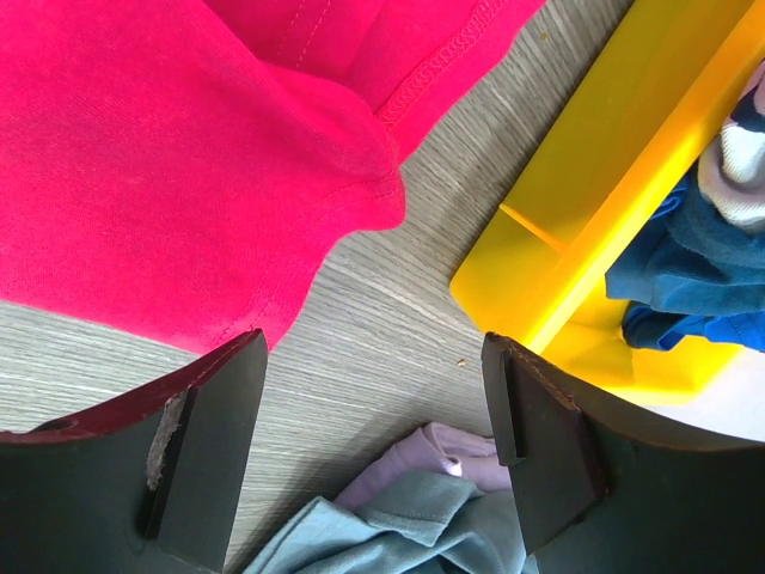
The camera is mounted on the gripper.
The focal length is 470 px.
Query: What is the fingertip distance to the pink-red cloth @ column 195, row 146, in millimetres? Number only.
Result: 79
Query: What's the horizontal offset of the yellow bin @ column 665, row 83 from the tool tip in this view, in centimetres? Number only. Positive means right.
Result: +9.8
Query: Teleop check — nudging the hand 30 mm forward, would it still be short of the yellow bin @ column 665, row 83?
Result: Yes.
